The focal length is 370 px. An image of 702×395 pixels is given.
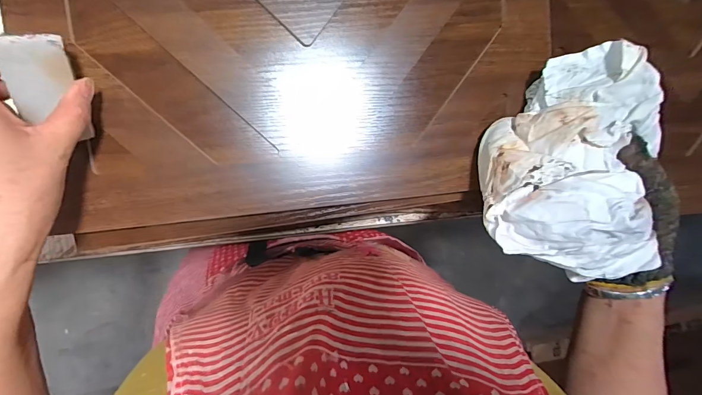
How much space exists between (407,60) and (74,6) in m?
0.255

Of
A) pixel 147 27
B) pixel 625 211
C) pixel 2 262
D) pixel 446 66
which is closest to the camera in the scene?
pixel 2 262

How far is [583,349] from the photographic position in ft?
1.099

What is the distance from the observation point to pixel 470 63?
329 millimetres

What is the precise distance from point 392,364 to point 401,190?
0.506 ft

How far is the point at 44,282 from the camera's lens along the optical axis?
118.1cm

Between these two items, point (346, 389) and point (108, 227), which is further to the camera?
point (108, 227)

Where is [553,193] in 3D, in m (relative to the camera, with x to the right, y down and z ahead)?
(0.149, -0.003, 0.276)

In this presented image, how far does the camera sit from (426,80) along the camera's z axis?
12.71 inches

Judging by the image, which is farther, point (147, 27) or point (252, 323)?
point (147, 27)

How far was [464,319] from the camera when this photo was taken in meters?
0.241

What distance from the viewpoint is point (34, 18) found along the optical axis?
0.269 meters

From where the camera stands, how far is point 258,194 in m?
0.309

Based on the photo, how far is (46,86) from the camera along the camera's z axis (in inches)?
9.32

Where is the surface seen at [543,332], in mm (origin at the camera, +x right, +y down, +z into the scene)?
(626, 439, 1219)

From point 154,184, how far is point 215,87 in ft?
0.298

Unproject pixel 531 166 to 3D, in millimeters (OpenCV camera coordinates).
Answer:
(130, -22, 269)

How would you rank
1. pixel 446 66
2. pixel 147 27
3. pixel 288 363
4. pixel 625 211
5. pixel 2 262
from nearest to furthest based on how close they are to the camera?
pixel 288 363 < pixel 2 262 < pixel 625 211 < pixel 147 27 < pixel 446 66

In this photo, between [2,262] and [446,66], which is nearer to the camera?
[2,262]

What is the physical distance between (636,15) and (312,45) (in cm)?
40.1

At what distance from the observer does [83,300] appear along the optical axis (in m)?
1.245

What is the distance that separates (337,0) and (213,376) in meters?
0.281

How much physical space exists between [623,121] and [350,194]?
0.214 meters
